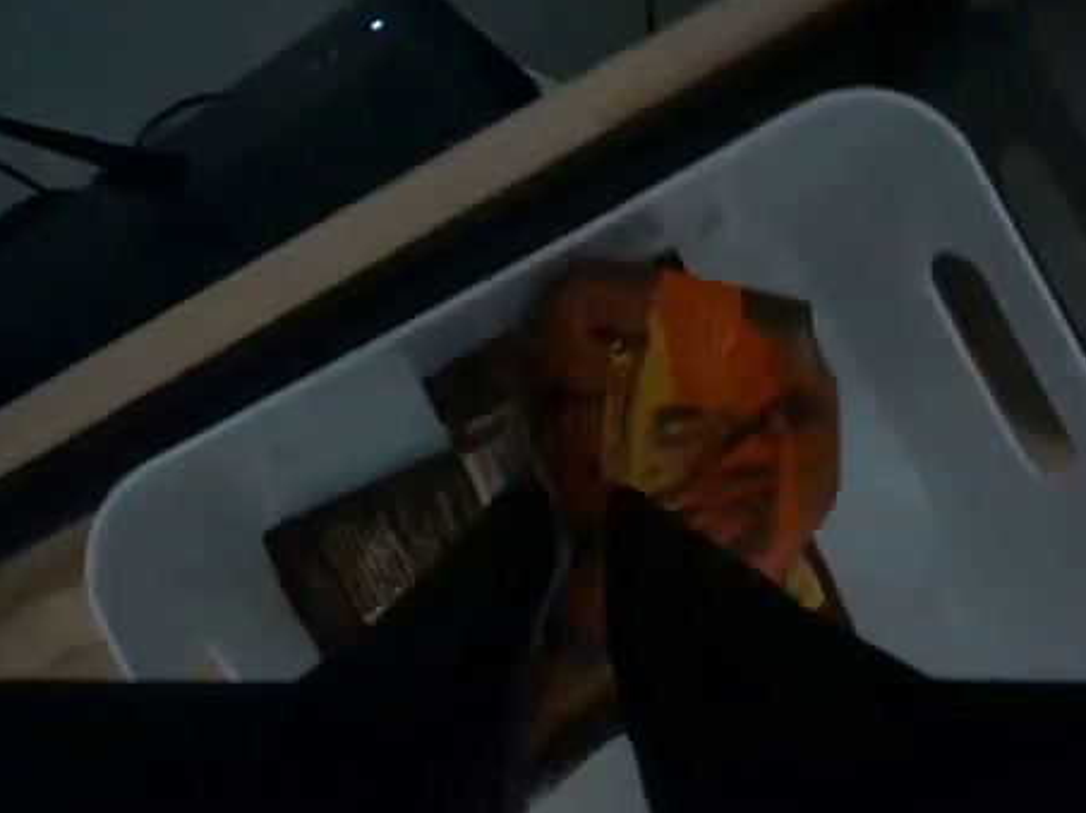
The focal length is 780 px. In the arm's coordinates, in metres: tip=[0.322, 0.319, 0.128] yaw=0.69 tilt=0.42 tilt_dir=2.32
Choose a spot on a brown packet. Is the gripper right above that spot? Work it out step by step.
Brown packet: pixel (384, 543)
Where the gripper would land: (544, 486)
Error right in the picture ≈ -0.043 m
Error up in the picture ≈ -0.013 m
Picture right, in the arm's axes = (cos(yaw), sin(yaw)) = (cos(0.69), sin(0.69)) = (0.771, 0.637)
Picture up, in the arm's axes = (-sin(yaw), cos(yaw)) = (-0.637, 0.771)
Move = error right × picture right + error up × picture up = -0.043 × (0.771, 0.637) + (-0.013) × (-0.637, 0.771) = (-0.025, -0.037) m
New position = tip + move = (0.322, 0.319) + (-0.025, -0.037) = (0.297, 0.282) m
Distance to move = √((-0.025)² + (-0.037)²) = 0.045 m
Lined up (within 0.02 m)? 0.045 ≥ 0.02, so no
